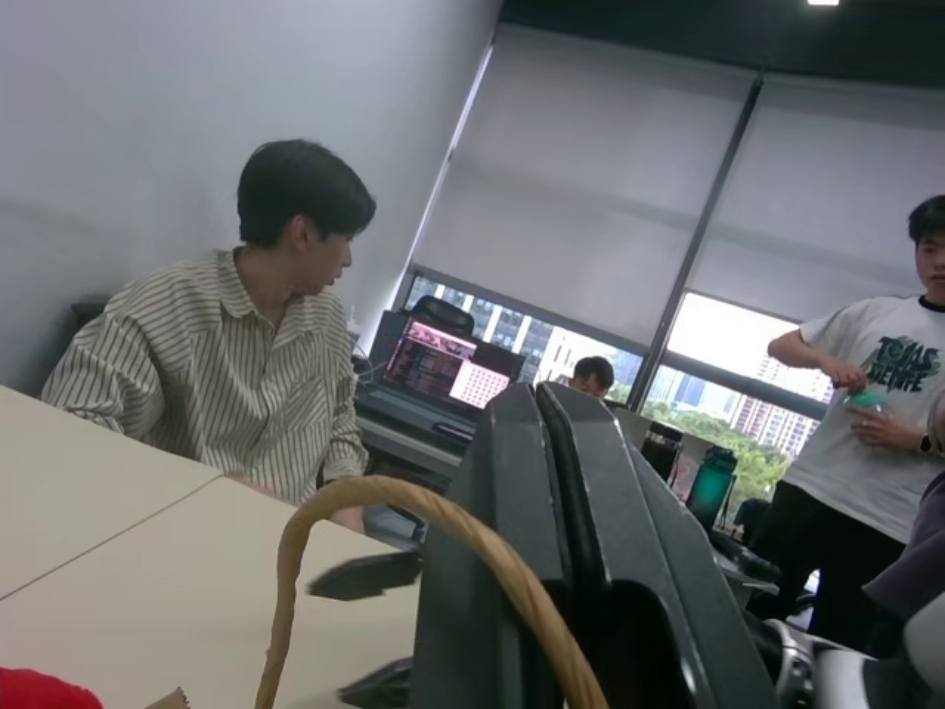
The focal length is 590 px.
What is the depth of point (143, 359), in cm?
94.1
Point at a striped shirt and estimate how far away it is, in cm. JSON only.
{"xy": [179, 368], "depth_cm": 96.6}
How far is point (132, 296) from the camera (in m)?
0.96
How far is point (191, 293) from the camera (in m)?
0.96
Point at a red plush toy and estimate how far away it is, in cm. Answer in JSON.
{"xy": [24, 687], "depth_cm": 24.3}
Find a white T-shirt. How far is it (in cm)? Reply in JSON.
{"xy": [907, 377], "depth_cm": 142.6}
